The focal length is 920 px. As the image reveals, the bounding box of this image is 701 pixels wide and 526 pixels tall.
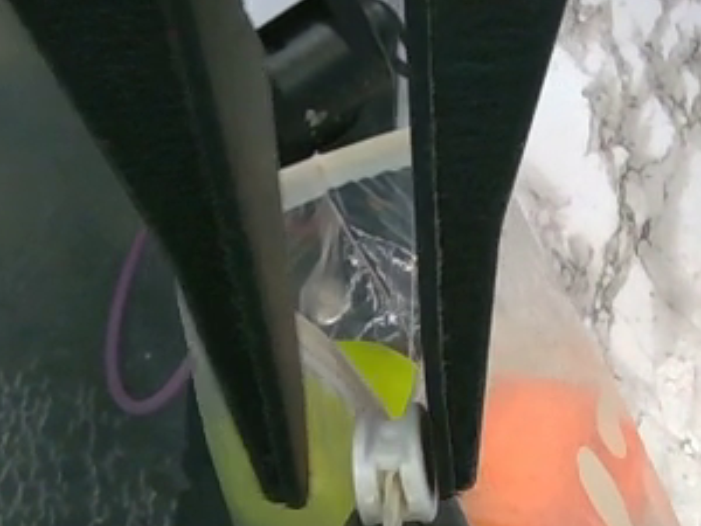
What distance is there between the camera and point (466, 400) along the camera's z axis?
111mm

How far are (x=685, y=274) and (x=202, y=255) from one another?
44.2cm

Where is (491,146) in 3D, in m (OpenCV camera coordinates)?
(0.014, -0.011, 0.092)

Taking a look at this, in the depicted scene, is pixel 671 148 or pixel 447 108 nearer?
pixel 447 108

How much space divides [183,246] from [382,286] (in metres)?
0.424

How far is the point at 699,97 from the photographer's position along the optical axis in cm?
54.6

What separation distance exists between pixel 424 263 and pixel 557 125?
48.1cm

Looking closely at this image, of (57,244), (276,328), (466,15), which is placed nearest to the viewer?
(466,15)

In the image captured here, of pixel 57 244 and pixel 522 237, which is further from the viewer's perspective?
pixel 57 244

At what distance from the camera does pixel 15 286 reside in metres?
0.594

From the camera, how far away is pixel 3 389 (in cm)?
55.9

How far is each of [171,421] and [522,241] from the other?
0.222 meters

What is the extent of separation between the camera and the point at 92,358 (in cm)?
55.4

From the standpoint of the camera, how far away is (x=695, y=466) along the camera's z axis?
440 mm

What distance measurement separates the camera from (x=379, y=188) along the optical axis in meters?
0.547

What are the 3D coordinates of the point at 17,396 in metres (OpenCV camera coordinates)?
(-0.194, 0.079, 0.555)

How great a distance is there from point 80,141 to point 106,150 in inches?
22.44

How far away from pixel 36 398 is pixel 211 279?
0.487 metres

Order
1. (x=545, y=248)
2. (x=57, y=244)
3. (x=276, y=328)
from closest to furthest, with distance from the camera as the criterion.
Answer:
(x=276, y=328)
(x=545, y=248)
(x=57, y=244)

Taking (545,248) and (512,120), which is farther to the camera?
(545,248)

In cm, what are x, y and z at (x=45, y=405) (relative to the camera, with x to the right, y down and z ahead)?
(-17.6, 8.4, 54.7)

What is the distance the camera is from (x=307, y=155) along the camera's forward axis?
489 millimetres

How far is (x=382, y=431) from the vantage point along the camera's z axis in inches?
4.69
